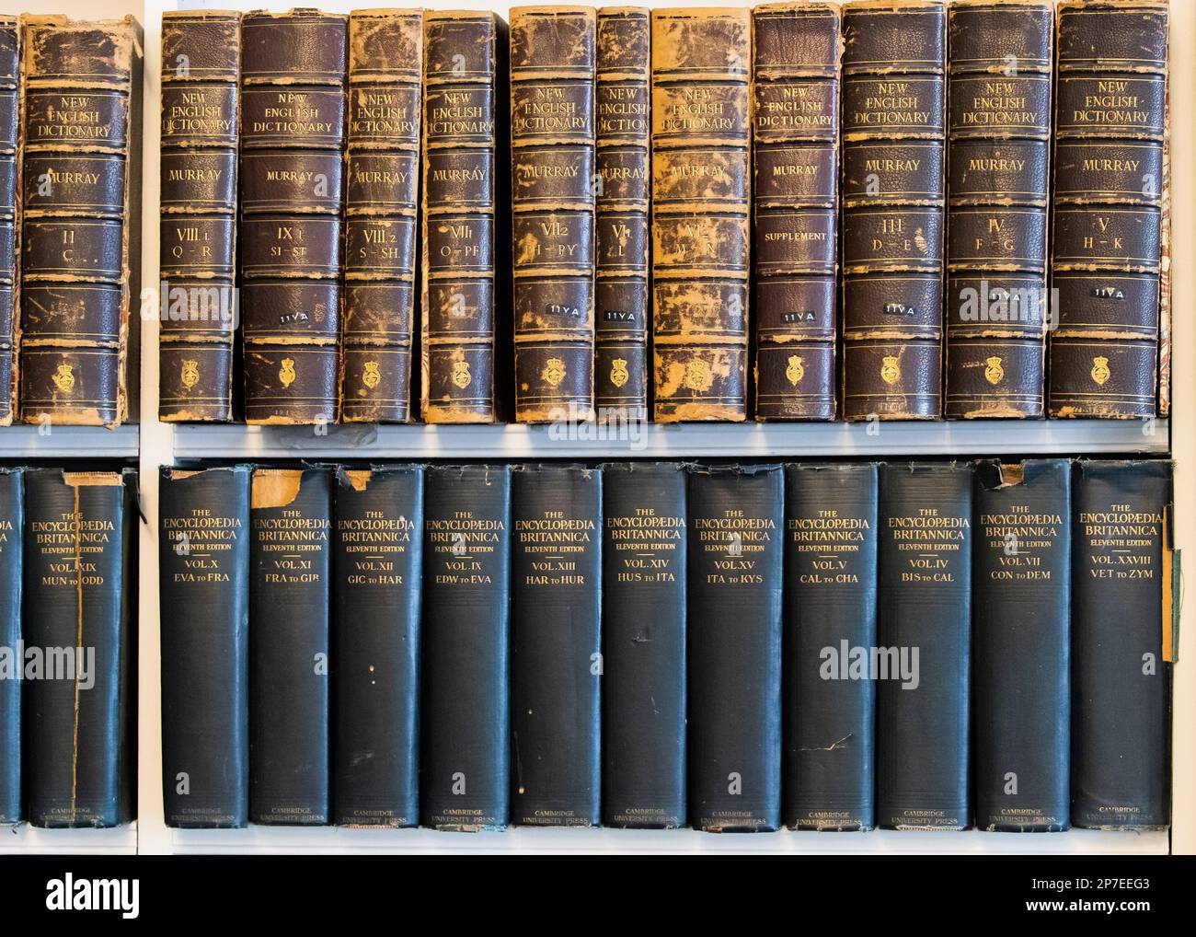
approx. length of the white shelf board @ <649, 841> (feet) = 2.8
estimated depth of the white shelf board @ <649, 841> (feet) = 5.3
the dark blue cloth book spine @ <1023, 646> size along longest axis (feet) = 1.0
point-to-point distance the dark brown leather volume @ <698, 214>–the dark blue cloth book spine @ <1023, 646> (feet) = 1.4
